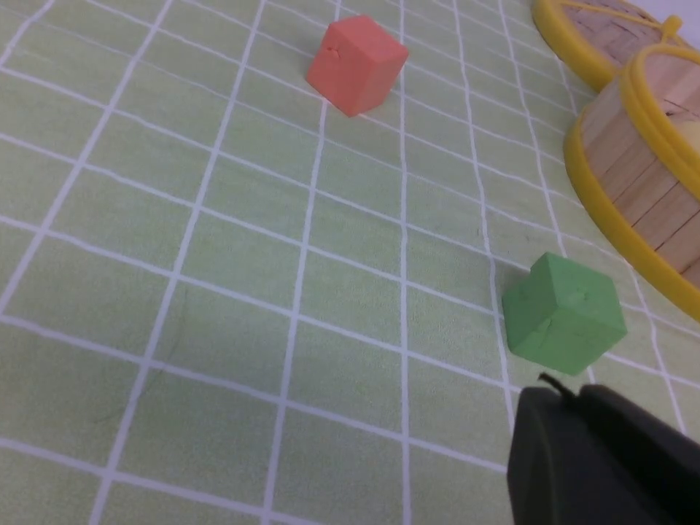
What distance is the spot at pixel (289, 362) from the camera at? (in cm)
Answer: 24.0 cm
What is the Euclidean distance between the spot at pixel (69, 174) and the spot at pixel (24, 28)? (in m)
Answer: 0.094 m
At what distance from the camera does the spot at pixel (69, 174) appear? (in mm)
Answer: 252 mm
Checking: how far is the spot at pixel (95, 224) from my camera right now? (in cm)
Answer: 24.2 cm
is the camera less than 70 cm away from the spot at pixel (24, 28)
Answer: yes
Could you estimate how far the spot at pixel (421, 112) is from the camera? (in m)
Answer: 0.410 m
